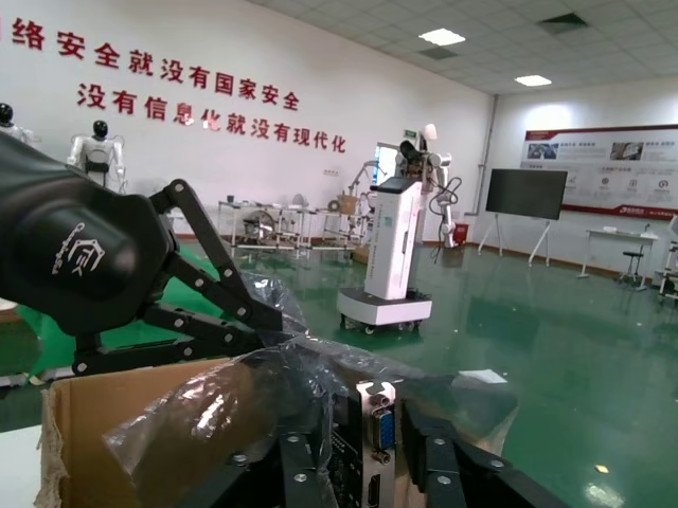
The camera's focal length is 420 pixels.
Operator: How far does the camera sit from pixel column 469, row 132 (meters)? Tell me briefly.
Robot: Pixel column 469, row 132 sits about 7.62 m away.
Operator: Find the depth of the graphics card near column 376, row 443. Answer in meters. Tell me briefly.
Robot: Close to 0.15 m.
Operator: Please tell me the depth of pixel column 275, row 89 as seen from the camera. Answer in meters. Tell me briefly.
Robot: It's roughly 5.76 m from the lens.
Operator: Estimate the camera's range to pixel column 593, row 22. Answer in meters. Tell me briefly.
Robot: Approximately 4.75 m.
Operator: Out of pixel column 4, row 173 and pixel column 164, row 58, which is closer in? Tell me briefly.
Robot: That's pixel column 4, row 173.
